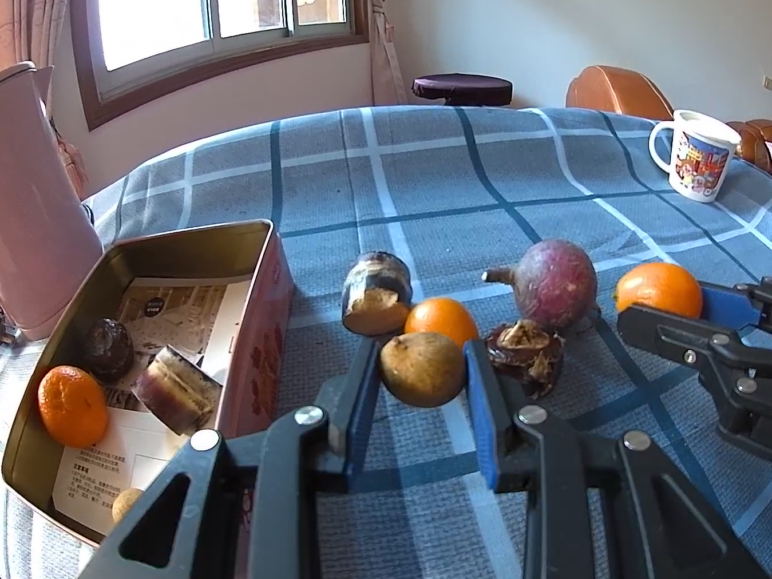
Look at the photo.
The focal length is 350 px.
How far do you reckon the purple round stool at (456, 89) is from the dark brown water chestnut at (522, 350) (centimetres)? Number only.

194.4

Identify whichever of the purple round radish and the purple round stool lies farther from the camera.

purple round stool

